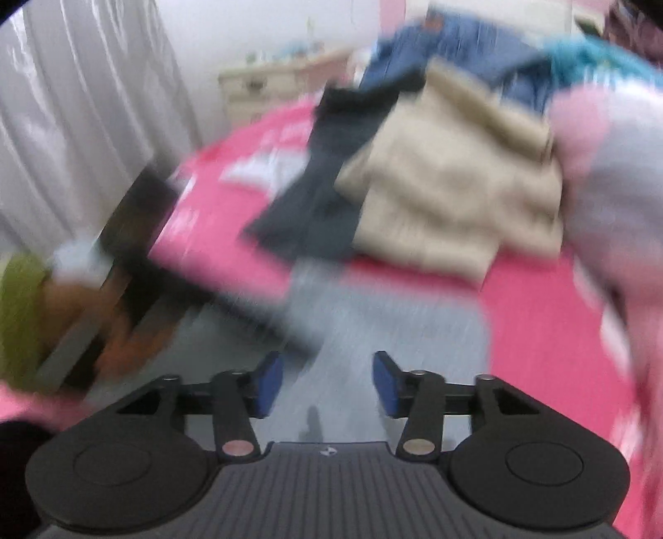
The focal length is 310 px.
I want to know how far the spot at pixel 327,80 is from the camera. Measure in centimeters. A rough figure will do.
108cm

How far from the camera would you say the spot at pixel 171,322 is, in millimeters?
209mm

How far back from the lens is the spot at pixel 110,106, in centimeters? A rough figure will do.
88cm

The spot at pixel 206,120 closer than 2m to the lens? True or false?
True

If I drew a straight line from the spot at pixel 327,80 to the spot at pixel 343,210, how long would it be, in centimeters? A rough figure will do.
106cm

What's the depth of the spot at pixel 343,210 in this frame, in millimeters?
361mm

